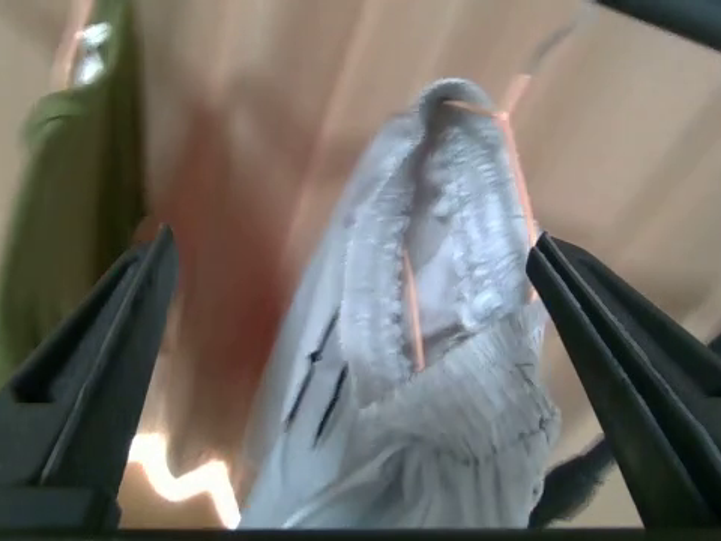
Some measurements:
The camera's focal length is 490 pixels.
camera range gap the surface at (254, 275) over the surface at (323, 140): 0.15 m
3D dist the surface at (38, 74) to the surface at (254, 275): 0.40 m
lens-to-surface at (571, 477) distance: 0.38 m
